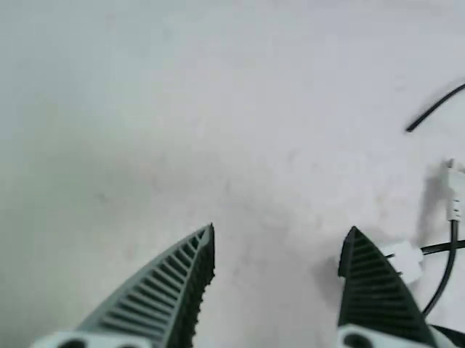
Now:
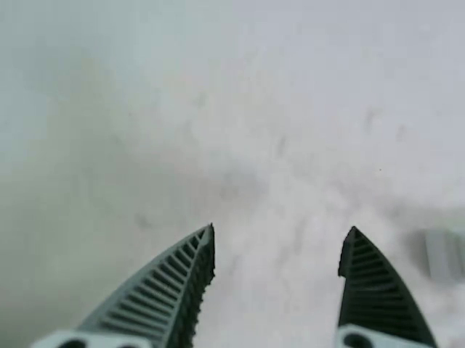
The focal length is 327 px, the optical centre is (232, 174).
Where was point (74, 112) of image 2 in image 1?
[61, 187]
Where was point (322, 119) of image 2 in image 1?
[248, 167]
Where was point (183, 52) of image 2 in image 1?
[139, 130]
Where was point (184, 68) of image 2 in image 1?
[141, 142]
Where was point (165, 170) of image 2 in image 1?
[135, 222]
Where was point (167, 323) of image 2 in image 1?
on the gripper
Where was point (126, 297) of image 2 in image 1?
on the gripper
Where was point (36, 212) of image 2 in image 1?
[41, 268]
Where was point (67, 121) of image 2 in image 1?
[56, 195]
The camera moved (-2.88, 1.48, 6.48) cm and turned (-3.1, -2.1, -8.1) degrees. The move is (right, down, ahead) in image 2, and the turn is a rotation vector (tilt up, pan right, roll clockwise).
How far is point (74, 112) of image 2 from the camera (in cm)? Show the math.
In image 1: (61, 187)
Lens distortion: small
Corrected for the turn = (61, 187) rotated by (3.1, 2.1, 8.1) degrees = (77, 146)
Disparity in y = 146 - 112 = 34 px
Pixels from centre = 146 - 174 = -28 px
Depth = (focal length · move down - pixels from centre · move ahead) / disparity = (327 · 1.48 - (-28) · 6.48) / 34 = (483.96 - (-181.44)) / 34 = 665.4 / 34 = 19.6 cm
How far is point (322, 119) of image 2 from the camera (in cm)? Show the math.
In image 1: (248, 167)
Lens distortion: small
Corrected for the turn = (248, 167) rotated by (3.1, 2.1, 8.1) degrees = (262, 152)
Disparity in x = 262 - 322 = -60 px
Pixels from centre = 262 - 232 = 30 px
Depth = (focal length · move right - pixels from centre · move ahead) / disparity = (327 · (-2.88) - 30 · 6.48) / (-60) = (-941.76 - 194.4) / (-60) = -1136.16 / (-60) = 18.9 cm
